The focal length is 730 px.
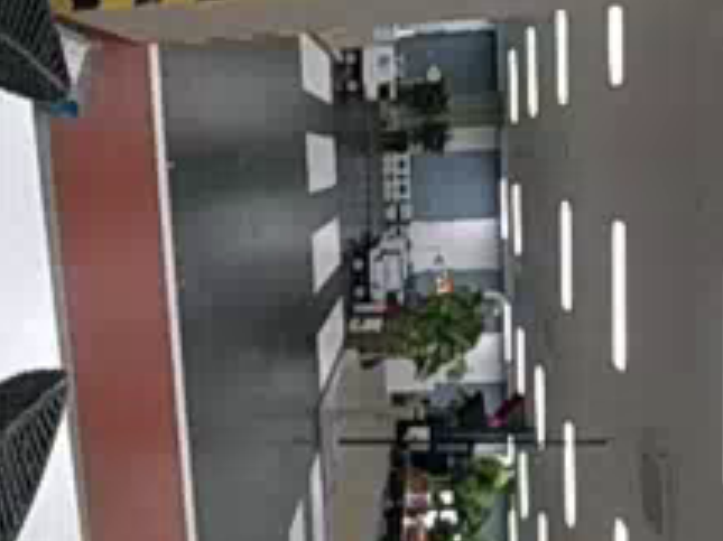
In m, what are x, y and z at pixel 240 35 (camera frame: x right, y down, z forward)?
(-0.450, -0.875, 2.649)

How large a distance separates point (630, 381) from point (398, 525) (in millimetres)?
6241

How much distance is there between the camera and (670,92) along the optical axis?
4.838 m

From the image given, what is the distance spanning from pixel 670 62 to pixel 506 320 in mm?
7229

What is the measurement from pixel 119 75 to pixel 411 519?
10.116 metres

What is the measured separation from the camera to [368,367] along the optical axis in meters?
9.712

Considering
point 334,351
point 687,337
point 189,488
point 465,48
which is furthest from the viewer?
point 465,48

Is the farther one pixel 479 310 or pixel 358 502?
pixel 479 310

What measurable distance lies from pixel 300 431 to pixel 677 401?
2.734 m

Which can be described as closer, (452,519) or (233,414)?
(233,414)

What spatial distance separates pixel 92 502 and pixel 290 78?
13.921 ft

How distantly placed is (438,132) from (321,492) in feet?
22.271

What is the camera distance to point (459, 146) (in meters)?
11.593

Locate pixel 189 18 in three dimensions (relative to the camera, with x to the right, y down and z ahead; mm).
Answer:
(-572, -841, 2365)

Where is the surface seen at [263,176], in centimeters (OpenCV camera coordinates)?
(-66.3, -64.0, 489.4)

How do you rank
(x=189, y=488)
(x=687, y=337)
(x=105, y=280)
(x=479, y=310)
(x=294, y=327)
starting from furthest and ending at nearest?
(x=479, y=310), (x=294, y=327), (x=687, y=337), (x=189, y=488), (x=105, y=280)

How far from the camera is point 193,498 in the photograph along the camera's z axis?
329.3cm

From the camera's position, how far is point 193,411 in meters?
3.337

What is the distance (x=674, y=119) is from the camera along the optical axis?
4.820 m

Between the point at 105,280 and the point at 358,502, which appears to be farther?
the point at 358,502

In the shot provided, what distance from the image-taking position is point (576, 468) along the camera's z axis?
821.3 cm

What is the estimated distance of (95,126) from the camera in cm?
240.4

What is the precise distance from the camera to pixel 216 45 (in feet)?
12.617
